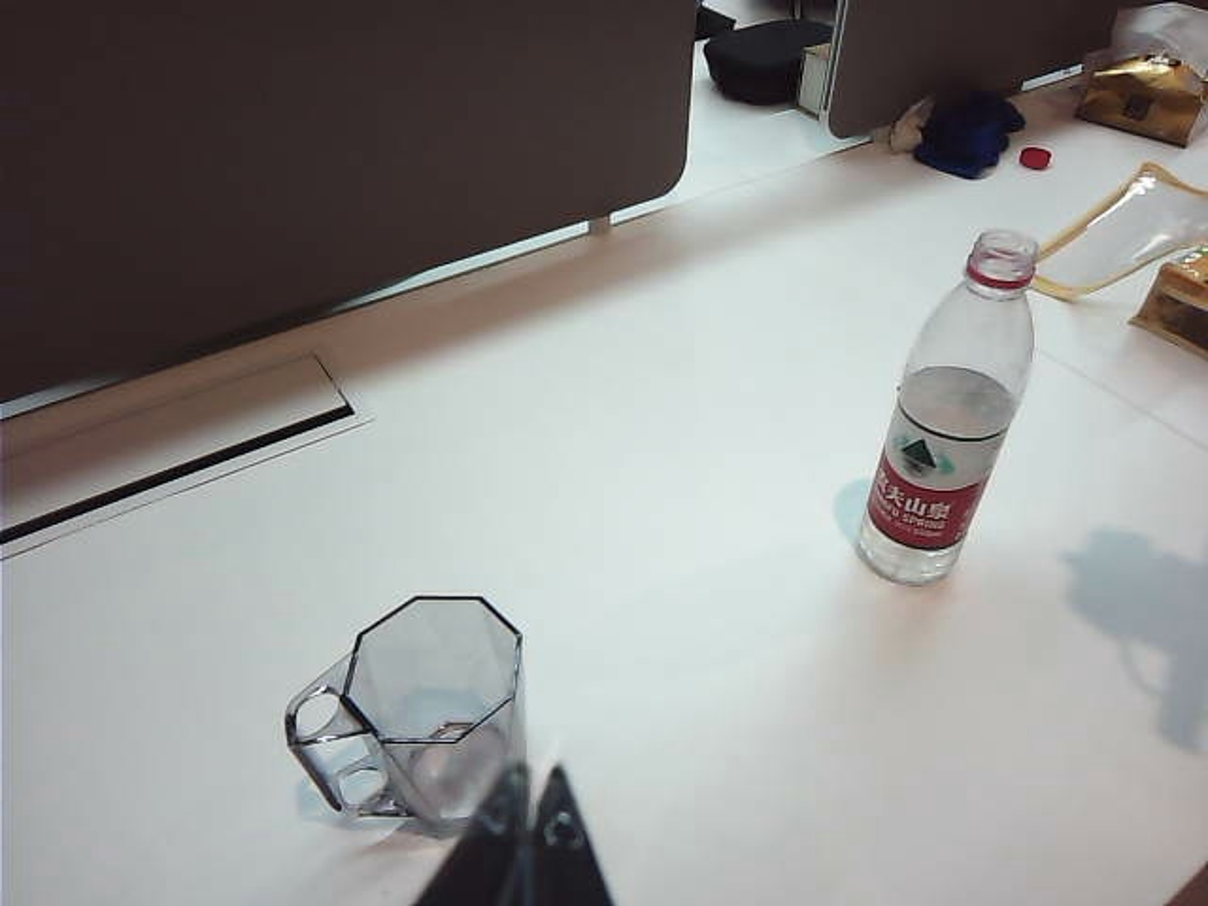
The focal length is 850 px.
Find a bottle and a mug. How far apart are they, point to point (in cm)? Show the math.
Bottle: pixel (944, 444), depth ≈ 46.4 cm
Mug: pixel (419, 708), depth ≈ 45.9 cm
Difference in the image plane ≈ 31.6 cm
Depth difference = 46.4 - 45.9 = 0.5 cm
Distance = sqrt(difference in the image plane^2 + depth difference^2) = sqrt(31.6^2 + 0.5^2) = 31.6 cm
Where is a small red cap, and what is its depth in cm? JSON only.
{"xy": [1033, 157], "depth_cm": 100.2}
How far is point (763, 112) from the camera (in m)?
1.12
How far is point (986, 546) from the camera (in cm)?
57.5
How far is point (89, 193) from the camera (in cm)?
58.8
